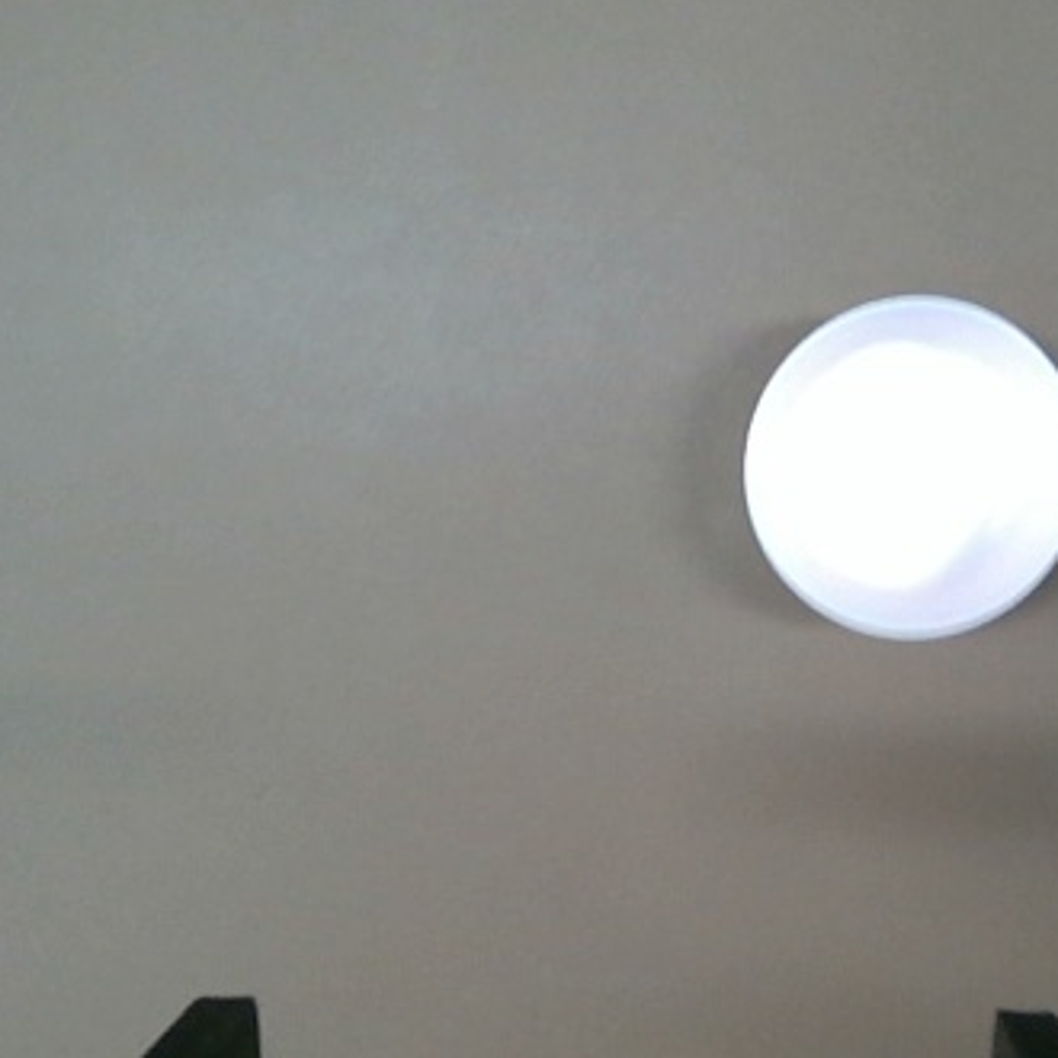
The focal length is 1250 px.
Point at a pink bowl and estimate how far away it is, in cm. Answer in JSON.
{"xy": [912, 469], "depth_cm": 46.7}
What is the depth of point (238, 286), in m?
0.483
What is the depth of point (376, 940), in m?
0.516
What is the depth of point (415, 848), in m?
0.509
